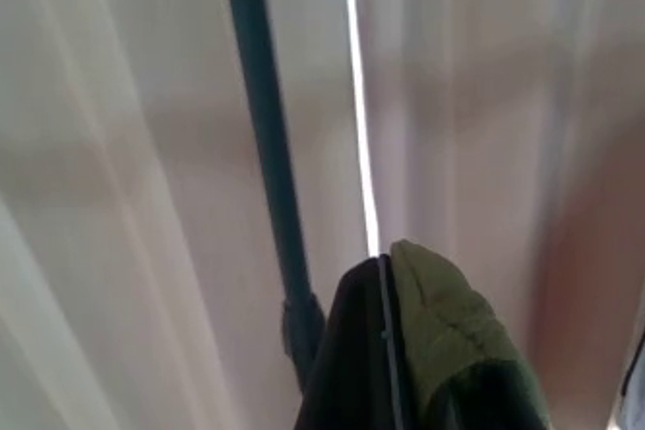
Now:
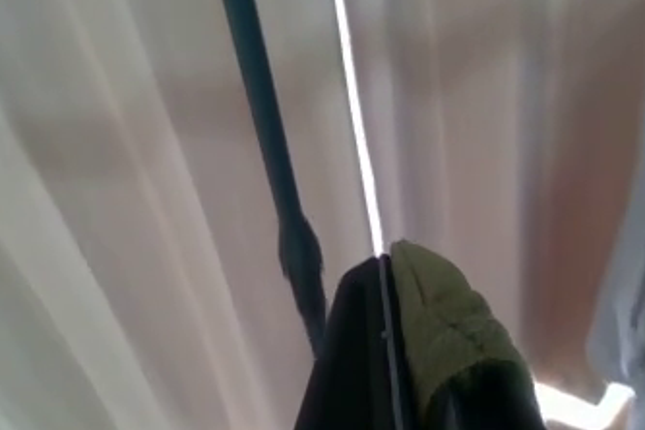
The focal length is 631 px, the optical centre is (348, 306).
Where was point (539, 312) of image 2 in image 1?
[538, 361]
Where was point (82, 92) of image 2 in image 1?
[62, 117]
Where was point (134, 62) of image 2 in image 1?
[122, 89]
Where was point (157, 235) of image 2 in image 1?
[139, 270]
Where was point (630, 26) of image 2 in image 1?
out of view
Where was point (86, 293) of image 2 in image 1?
[57, 326]
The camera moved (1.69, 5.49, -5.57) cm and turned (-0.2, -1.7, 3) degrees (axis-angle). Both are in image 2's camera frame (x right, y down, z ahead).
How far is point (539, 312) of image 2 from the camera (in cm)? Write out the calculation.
Match in image 1: (538, 361)
Lens distortion: small
Corrected for the turn = (538, 361) rotated by (0.2, 1.7, -3) degrees = (561, 349)
Parallax in y = 349 - 312 = 37 px
Pixels from centre = 349 - 306 = 43 px
Depth = (focal length * move down - pixels from centre * move ahead) / parallax = (631 * 5.49 - 43 * (-5.57)) / 37 = (3464.19 - (-239.51)) / 37 = 3703.7 / 37 = 100.1 cm
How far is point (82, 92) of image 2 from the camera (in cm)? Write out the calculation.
Match in image 1: (62, 117)
Lens distortion: small
Corrected for the turn = (62, 117) rotated by (0.2, 1.7, -3) degrees = (75, 132)
Parallax in y = 132 - 92 = 40 px
Pixels from centre = 132 - 306 = -174 px
Depth = (focal length * move down - pixels from centre * move ahead) / parallax = (631 * 5.49 - (-174) * (-5.57)) / 40 = (3464.19 - 969.18) / 40 = 2495.01 / 40 = 62.4 cm
